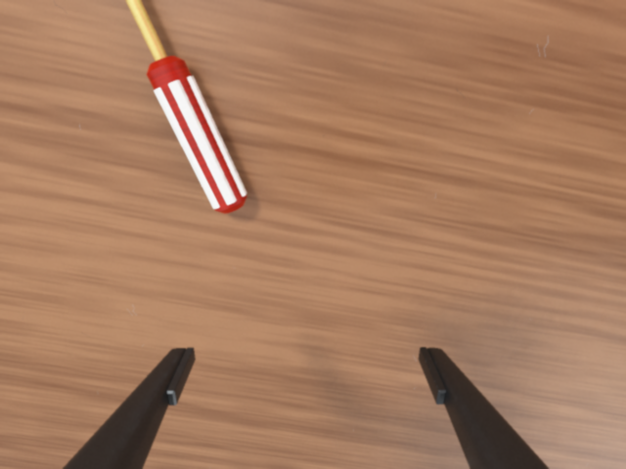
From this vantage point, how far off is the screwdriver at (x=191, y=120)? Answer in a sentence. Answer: It's about 160 millimetres away.
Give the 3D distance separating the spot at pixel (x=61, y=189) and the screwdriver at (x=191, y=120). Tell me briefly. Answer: roughly 90 millimetres
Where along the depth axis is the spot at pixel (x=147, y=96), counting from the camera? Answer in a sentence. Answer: It's 174 millimetres away.
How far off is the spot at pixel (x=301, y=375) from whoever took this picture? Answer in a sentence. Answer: It's about 245 millimetres away.
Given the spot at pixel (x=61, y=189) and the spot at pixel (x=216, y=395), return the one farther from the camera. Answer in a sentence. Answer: The more distant is the spot at pixel (x=216, y=395).
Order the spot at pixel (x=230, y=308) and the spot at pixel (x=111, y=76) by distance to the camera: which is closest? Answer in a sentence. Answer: It looks like the spot at pixel (x=111, y=76) is nearer.
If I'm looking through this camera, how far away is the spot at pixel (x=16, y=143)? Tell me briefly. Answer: Roughly 183 millimetres.
